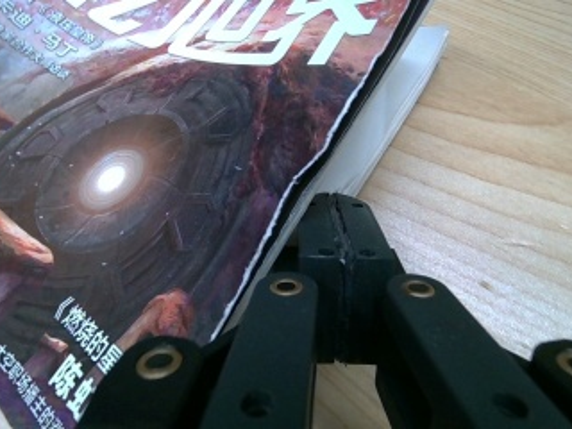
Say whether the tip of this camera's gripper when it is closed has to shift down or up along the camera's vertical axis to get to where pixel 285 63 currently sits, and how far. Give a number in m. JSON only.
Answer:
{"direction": "up", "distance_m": 0.045}

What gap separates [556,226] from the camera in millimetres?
108

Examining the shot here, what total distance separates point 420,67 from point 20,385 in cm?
15.5

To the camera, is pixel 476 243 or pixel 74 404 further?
pixel 476 243

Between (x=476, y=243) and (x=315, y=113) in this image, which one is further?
(x=476, y=243)

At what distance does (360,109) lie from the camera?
0.085 m

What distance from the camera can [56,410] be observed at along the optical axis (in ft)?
0.295

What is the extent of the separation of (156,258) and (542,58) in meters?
0.145

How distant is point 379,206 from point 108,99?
0.090 m

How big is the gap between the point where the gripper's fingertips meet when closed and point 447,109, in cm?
6.2

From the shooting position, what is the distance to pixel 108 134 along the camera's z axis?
0.107m

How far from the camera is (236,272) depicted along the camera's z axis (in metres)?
0.080

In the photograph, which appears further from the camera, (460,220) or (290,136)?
(460,220)

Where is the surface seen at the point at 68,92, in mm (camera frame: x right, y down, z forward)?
(-77, -44, 140)

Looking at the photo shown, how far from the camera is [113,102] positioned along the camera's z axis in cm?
11.7

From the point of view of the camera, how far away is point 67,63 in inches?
5.73

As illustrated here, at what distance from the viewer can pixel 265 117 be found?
9.2cm

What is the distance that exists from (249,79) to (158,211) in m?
0.041

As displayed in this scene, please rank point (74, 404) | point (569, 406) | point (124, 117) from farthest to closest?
1. point (124, 117)
2. point (74, 404)
3. point (569, 406)

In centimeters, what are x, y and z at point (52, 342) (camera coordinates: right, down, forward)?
(-6.1, 3.3, 10.2)

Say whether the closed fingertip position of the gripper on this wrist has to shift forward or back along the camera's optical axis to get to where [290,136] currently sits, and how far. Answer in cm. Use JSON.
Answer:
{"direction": "back", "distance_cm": 2.5}

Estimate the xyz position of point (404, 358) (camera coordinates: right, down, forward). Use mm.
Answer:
(19, 23, 61)

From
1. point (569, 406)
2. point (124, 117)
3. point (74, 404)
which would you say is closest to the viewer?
point (569, 406)

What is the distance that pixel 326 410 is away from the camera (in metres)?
0.097

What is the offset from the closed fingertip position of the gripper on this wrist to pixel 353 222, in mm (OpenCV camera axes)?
(3, -5, -25)

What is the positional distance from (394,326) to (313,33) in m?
0.076

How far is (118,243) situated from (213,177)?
27 mm
